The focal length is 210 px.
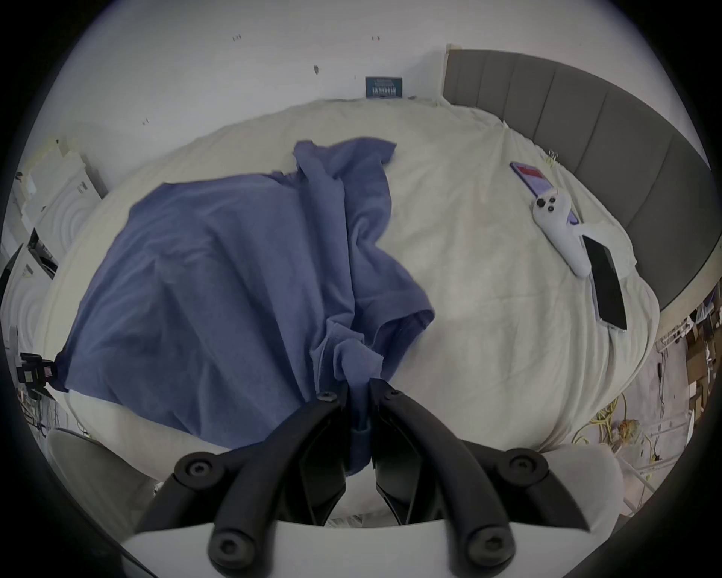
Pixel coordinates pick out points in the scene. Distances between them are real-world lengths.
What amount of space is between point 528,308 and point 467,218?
12.0cm

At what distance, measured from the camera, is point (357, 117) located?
435 millimetres

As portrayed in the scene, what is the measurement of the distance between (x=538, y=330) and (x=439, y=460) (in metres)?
0.173

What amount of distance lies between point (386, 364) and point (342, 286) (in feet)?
0.217

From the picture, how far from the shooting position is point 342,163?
10.03 inches

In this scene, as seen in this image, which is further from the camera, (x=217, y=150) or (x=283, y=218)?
(x=217, y=150)

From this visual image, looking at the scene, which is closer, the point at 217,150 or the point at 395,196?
the point at 395,196

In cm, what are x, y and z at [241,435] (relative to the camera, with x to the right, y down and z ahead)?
(-9.1, 11.2, 12.1)

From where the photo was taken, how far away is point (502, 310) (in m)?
0.161

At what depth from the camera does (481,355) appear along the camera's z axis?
144 millimetres

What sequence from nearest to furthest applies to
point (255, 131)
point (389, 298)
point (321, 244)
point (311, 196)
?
point (389, 298), point (321, 244), point (311, 196), point (255, 131)

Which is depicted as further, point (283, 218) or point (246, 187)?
point (246, 187)

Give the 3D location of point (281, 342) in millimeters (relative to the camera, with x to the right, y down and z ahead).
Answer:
(-61, 40, 152)

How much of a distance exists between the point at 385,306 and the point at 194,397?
17.7 cm

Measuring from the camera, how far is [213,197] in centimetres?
23.0

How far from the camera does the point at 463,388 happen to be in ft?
0.439

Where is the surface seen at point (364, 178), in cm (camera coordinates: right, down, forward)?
(0.4, -13.6, 24.0)

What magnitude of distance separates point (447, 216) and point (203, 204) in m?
0.317

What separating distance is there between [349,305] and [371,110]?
0.629 meters

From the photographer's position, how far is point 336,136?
0.352 m

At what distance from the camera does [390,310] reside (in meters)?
0.148

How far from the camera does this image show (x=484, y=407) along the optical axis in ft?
0.413

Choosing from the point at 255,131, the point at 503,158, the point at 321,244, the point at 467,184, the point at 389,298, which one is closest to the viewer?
the point at 389,298
